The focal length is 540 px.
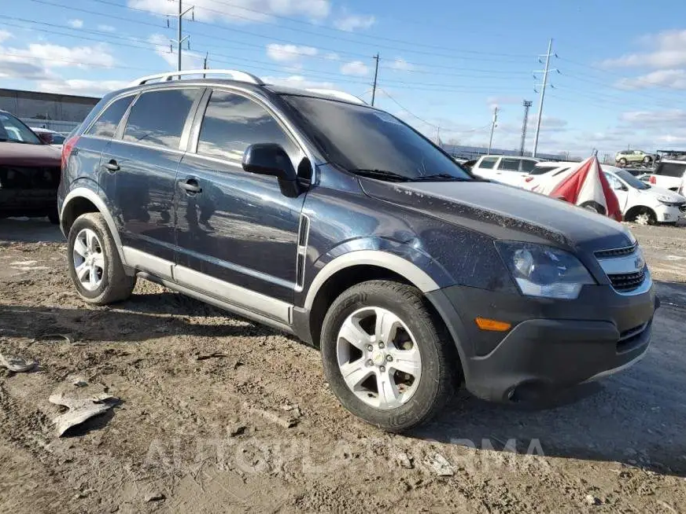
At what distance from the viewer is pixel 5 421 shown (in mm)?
2746

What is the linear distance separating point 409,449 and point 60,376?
2.12 meters

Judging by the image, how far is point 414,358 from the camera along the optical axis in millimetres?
2680

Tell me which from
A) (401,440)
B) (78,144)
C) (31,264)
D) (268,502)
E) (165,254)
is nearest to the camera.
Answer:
(268,502)

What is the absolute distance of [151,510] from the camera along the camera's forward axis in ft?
7.12

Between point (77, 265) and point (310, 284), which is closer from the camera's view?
point (310, 284)

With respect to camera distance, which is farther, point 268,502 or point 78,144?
point 78,144

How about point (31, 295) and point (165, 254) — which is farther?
point (31, 295)

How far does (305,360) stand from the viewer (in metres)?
3.81

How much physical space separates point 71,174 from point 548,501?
170 inches

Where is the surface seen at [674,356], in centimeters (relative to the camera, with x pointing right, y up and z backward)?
(261, -78, -427)

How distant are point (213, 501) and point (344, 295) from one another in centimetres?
117

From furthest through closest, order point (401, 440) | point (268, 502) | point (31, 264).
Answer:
point (31, 264) → point (401, 440) → point (268, 502)

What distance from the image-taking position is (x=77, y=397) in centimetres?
301

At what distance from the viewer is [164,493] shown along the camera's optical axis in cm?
228

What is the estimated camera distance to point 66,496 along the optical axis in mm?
2216

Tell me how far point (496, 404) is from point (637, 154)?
48411 millimetres

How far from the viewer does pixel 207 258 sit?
11.6ft

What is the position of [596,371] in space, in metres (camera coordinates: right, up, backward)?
(1.20, -0.54, -2.56)

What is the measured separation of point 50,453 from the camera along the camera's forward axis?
8.22 ft

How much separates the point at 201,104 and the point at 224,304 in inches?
56.2

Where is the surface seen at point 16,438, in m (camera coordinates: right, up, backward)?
(-1.56, -0.87, -2.61)

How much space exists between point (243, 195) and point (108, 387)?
138 centimetres
